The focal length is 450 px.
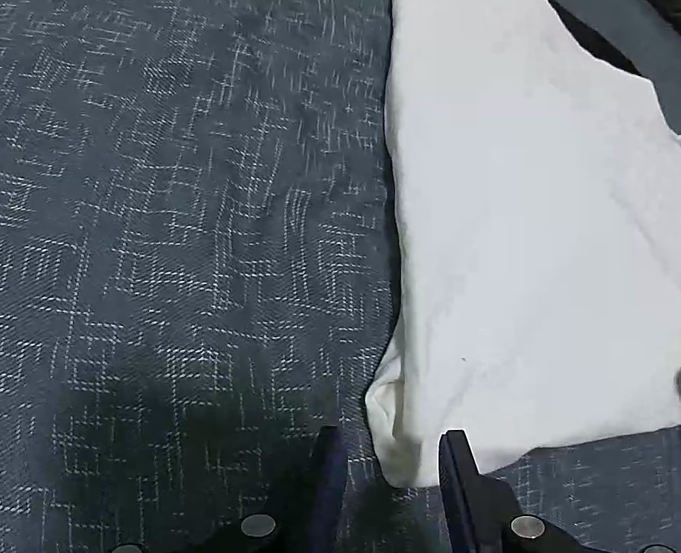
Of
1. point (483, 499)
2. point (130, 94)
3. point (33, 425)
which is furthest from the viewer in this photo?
point (130, 94)

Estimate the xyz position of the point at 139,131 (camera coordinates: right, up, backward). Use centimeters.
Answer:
(-7.8, 5.6, -15.3)

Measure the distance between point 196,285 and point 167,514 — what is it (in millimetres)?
73

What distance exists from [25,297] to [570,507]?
254 millimetres

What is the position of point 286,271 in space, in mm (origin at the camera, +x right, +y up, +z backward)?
(-19, 2, -160)

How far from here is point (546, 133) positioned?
0.880 feet

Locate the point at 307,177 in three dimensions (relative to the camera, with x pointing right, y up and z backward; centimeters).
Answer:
(-1.4, 4.0, -17.8)

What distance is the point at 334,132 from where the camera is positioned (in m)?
0.19

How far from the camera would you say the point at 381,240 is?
0.18 meters

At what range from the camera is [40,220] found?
126 millimetres

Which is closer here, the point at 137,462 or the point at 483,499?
the point at 483,499

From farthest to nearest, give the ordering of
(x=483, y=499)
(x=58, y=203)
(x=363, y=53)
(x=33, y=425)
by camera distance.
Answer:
1. (x=363, y=53)
2. (x=58, y=203)
3. (x=33, y=425)
4. (x=483, y=499)

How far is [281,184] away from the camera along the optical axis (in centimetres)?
17.2

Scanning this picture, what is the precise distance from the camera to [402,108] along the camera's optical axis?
211 mm

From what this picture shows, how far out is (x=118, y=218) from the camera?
14.0cm

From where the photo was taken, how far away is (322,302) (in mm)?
161

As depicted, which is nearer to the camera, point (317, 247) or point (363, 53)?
point (317, 247)

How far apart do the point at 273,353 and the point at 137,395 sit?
4.7 centimetres

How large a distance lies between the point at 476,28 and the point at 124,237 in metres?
0.27

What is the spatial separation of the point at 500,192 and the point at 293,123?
0.11m

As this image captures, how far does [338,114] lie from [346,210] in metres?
0.05

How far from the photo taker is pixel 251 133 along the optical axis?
0.573 feet

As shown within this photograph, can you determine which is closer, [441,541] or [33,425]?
[33,425]
